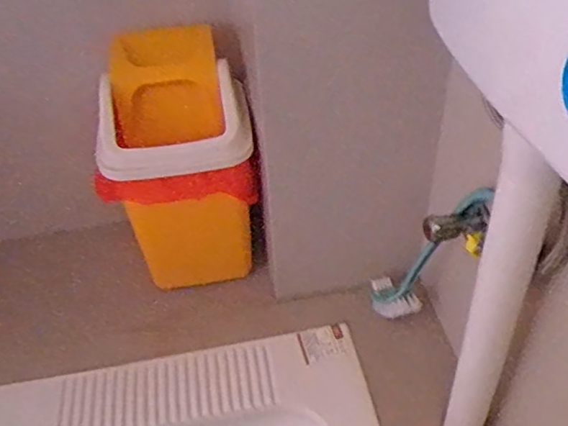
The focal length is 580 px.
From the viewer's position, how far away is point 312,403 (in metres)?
0.874

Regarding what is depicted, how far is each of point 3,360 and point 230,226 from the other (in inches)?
17.53

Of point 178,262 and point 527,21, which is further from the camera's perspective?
point 178,262

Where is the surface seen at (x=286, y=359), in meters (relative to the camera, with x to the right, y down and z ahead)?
(0.005, 0.231, 0.917)

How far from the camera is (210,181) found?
34.63 inches

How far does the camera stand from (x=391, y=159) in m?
0.934

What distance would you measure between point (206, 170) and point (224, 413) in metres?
0.364

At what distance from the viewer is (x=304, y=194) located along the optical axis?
943 mm

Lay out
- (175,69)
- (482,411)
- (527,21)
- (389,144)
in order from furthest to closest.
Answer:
(389,144), (175,69), (482,411), (527,21)

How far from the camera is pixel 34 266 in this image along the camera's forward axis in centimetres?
91.4

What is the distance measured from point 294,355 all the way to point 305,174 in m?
0.289

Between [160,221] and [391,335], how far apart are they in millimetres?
407

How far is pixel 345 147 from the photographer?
3.032ft

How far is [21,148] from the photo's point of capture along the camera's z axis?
751 millimetres

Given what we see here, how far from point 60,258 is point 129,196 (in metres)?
0.176

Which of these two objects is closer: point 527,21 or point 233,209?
point 527,21

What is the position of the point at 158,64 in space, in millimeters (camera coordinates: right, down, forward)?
(-180, -214, 834)

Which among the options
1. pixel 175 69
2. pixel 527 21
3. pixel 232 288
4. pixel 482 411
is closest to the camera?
pixel 527 21

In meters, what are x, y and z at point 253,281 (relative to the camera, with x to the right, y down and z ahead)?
(-0.055, 0.121, 1.032)

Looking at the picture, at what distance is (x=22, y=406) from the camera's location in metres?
0.890

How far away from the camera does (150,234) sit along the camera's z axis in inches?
36.46

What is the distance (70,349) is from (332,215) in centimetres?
50.9

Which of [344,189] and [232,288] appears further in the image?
[232,288]
